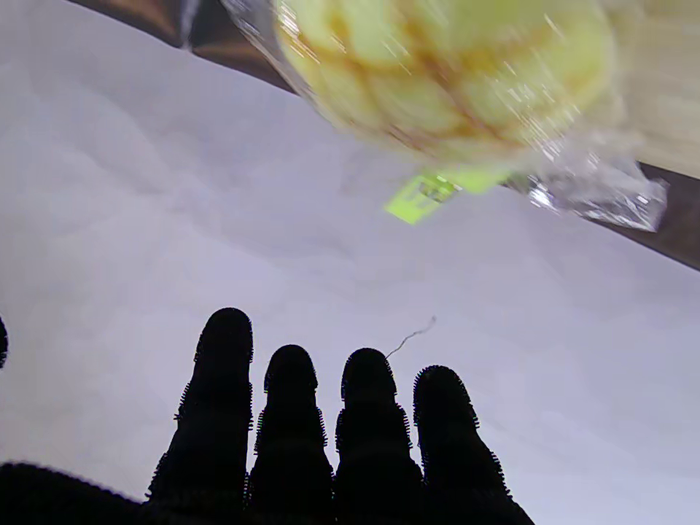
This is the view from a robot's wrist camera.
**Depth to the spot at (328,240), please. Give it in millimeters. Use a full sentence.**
The spot at (328,240) is at a depth of 456 mm.

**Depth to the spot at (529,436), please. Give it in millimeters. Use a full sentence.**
The spot at (529,436) is at a depth of 424 mm.

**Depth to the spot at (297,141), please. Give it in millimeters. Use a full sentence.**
The spot at (297,141) is at a depth of 452 mm.

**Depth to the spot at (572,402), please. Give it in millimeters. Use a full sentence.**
The spot at (572,402) is at a depth of 417 mm.

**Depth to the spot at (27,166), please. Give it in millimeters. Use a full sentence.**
The spot at (27,166) is at a depth of 577 mm.

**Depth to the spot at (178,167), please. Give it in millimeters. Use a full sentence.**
The spot at (178,167) is at a depth of 497 mm.

